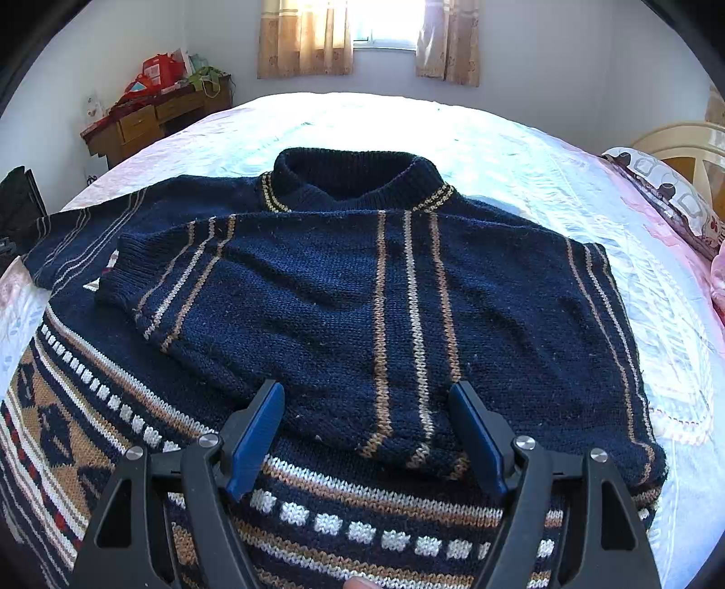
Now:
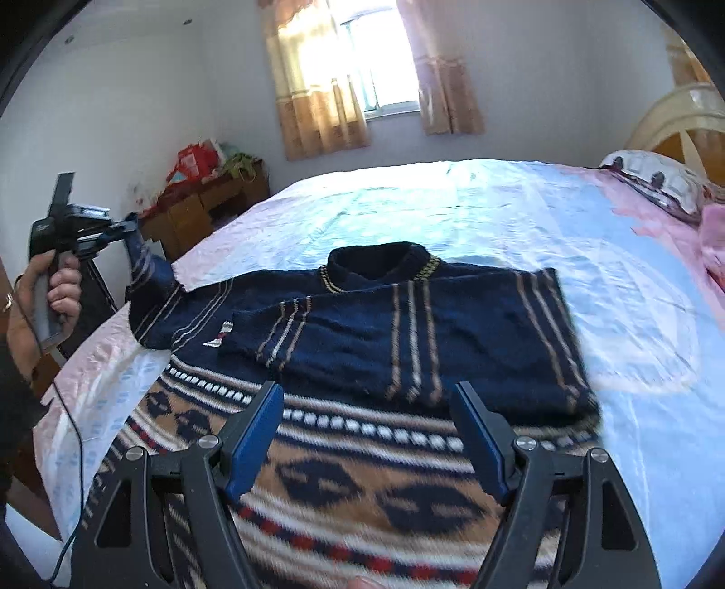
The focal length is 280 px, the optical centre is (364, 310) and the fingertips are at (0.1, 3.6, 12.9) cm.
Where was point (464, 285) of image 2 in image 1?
[495, 234]
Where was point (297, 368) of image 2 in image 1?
[187, 354]
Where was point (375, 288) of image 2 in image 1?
[347, 212]
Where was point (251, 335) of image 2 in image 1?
[138, 276]
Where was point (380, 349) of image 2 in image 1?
[348, 333]
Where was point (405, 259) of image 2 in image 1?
[401, 177]
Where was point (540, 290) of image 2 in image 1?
[594, 271]
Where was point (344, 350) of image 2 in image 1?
[278, 327]
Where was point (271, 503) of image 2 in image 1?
out of view
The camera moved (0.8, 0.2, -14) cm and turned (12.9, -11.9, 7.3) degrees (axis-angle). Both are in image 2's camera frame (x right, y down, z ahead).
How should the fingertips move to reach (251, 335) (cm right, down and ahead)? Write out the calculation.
Same point in image 1: (138, 276)
Lens distortion: too large to triangulate
Depth by eye ≈ 31.9 cm
Right of the camera ≈ -13.7 cm
Down from the camera ≈ 3.0 cm
From the fingertips = (right, down, depth) − fingertips = (-13.7, 3.0, 31.9) − (0.1, 3.6, 12.9) = (-13.8, -0.6, 19.0) cm
Between the fingers? no
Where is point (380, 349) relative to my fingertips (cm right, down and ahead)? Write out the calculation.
Same point in image 1: (348, 333)
Lens distortion: small
Corrected for the turn = (348, 333) rotated by (-12.9, 11.9, -7.3) degrees = (415, 398)
Disparity in y = 398 − 349 = 49 px
Pixels from centre = 398 − 310 = 88 px
Depth = (focal length × move down − pixels from centre × move ahead) ÷ disparity = (280 × 0.2 − 88 × (-14)) ÷ 49 = (56 − (-1232)) ÷ 49 = 1288 ÷ 49 = 26.3 cm
Right of the camera = (x − centre x) × depth ÷ focal length = (380 − 364) × 26.3 ÷ 280 = 1.5 cm
Down from the camera = (y − centre y) × depth ÷ focal length = (349 − 310) × 26.3 ÷ 280 = 3.7 cm
From the fingertips = (right, down, depth) − fingertips = (1.5, 3.7, 26.3) − (0.1, 3.6, 12.9) = (1.4, 0.1, 13.4) cm
Between the fingers? no
